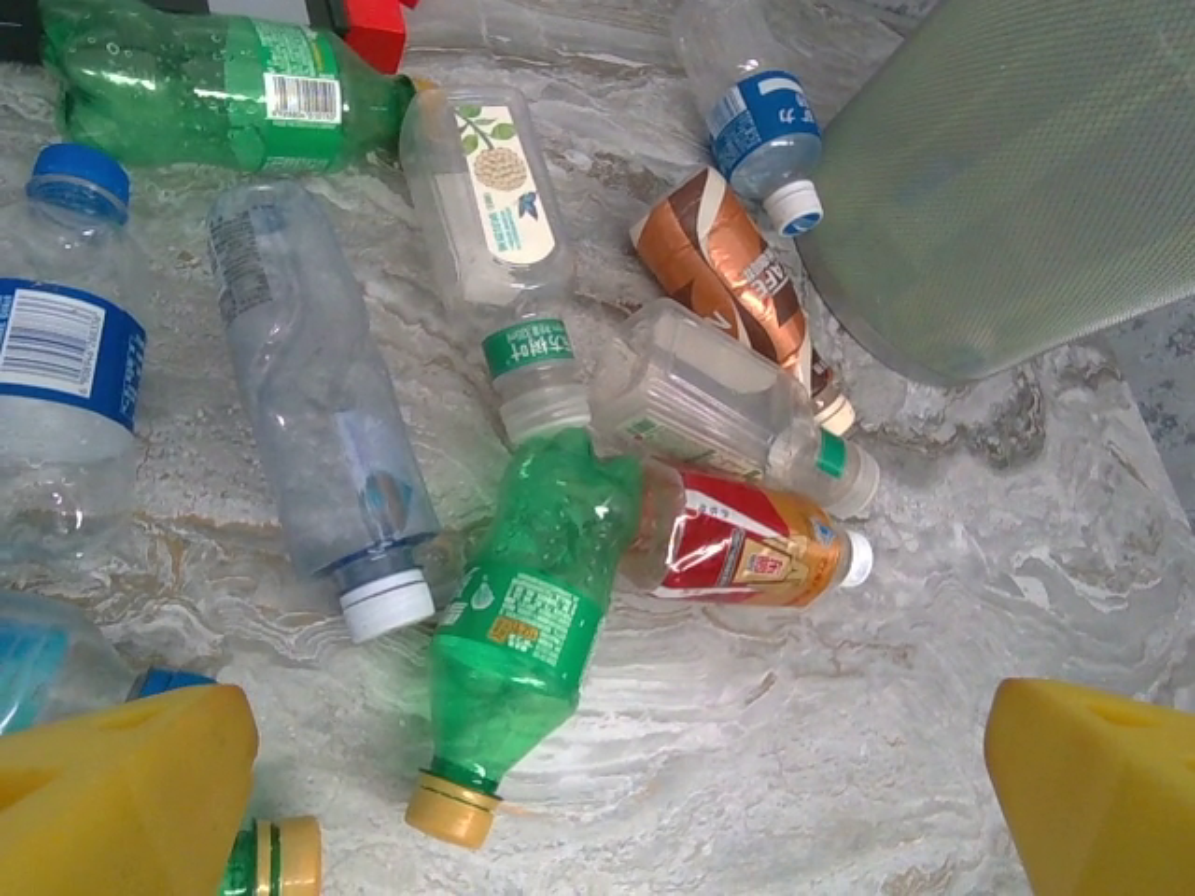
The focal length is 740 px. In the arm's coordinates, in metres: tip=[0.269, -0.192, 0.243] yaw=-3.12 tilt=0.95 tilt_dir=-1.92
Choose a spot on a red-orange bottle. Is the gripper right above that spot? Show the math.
Red-orange bottle: at (747, 542)
Spot straight below the gripper: (351, 755)
Gap right in the picture ≈ 0.145 m
Gap up in the picture ≈ 0.086 m
Picture right, in the arm's axes = (cos(yaw), sin(yaw)) = (cos(-3.12), sin(-3.12)) = (-1.000, -0.022)
Picture up, in the arm's axes = (-sin(yaw), cos(yaw)) = (0.022, -1.000)
Move = gap right * picture right + gap up * picture up = 0.145 * (-1.000, -0.022) + 0.086 * (0.022, -1.000) = (-0.143, -0.089) m
New position = tip + move = (0.269, -0.192) + (-0.143, -0.089) = (0.126, -0.281) m
Length of the move = sqrt((-0.143)^2 + (-0.089)^2) = 0.168 m
Lined up (within 0.02 m)? 0.168 >= 0.02, so no
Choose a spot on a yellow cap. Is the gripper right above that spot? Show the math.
Yellow cap: at (452, 811)
Spot straight below the gripper: (351, 755)
Gap right in the picture ≈ 0.030 m
Gap up in the picture ≈ -0.018 m
Picture right, in the arm's axes = (cos(yaw), sin(yaw)) = (cos(-3.12), sin(-3.12)) = (-1.000, -0.022)
Picture up, in the arm's axes = (-sin(yaw), cos(yaw)) = (0.022, -1.000)
Move = gap right * picture right + gap up * picture up = 0.030 * (-1.000, -0.022) + (-0.018) * (0.022, -1.000) = (-0.030, 0.017) m
New position = tip + move = (0.269, -0.192) + (-0.030, 0.017) = (0.239, -0.175) m
Length of the move = sqrt((-0.030)^2 + 0.017^2) = 0.034 m
Lined up (within 0.02 m)? 0.034 >= 0.02, so no
